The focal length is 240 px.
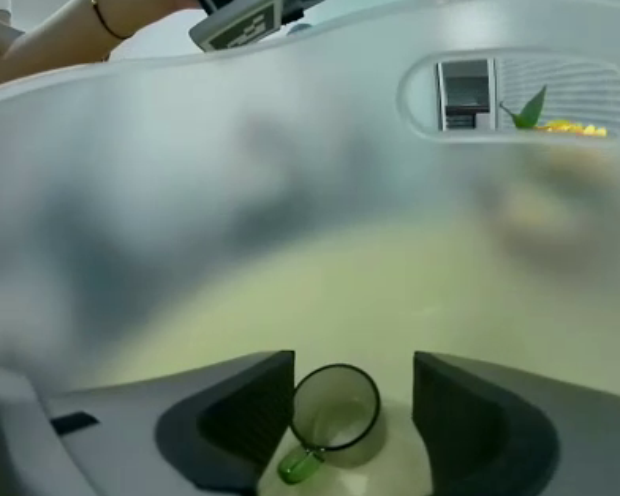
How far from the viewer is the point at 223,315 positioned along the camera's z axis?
45.5 centimetres

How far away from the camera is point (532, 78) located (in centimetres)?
41.9

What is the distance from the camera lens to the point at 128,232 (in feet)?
1.563

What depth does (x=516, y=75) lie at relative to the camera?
1.586 ft

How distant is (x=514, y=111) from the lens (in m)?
0.554

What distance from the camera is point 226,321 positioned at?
17.61 inches

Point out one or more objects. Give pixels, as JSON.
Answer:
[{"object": "small clear green cup", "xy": [336, 413]}, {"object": "translucent plastic basket", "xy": [238, 184]}]
